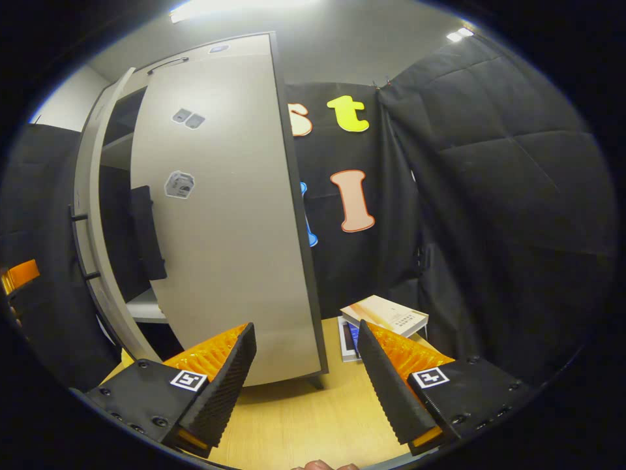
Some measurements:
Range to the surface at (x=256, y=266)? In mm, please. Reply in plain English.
Estimated at 288 mm.
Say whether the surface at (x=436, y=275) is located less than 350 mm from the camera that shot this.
no
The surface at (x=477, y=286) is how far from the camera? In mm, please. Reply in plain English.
Looks like 580 mm.
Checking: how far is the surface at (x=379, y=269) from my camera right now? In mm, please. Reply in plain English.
904 mm or so.
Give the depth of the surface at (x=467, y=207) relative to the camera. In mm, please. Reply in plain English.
591 mm, roughly.
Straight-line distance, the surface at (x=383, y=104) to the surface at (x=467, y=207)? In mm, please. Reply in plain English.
Looks like 741 mm.
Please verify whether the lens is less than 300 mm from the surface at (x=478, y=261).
no
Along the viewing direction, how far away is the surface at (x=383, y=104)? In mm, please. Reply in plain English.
849 mm from the camera.
